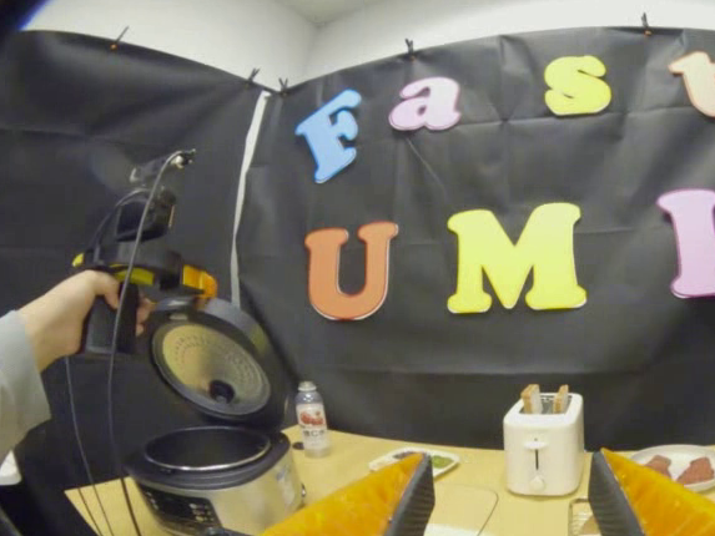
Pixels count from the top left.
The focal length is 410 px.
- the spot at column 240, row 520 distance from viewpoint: 40.0 cm.
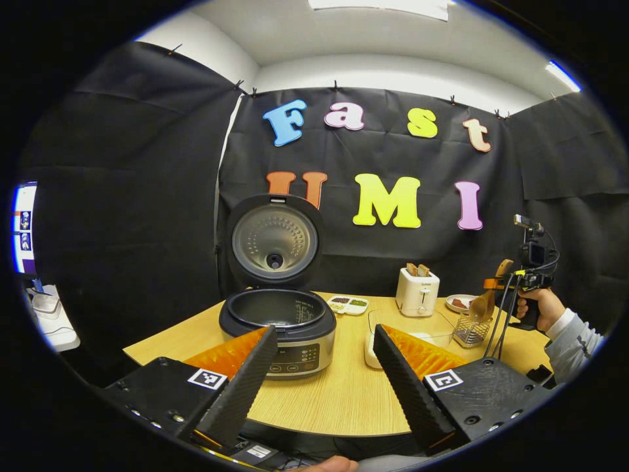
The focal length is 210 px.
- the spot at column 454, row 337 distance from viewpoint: 41.9 cm.
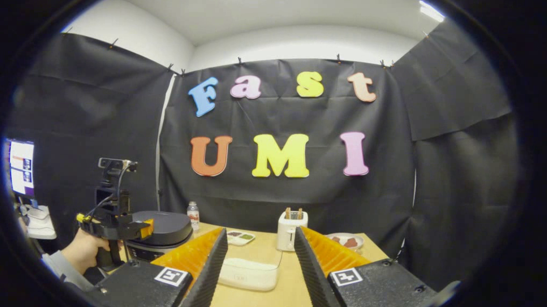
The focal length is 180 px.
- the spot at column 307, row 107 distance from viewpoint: 115.1 cm.
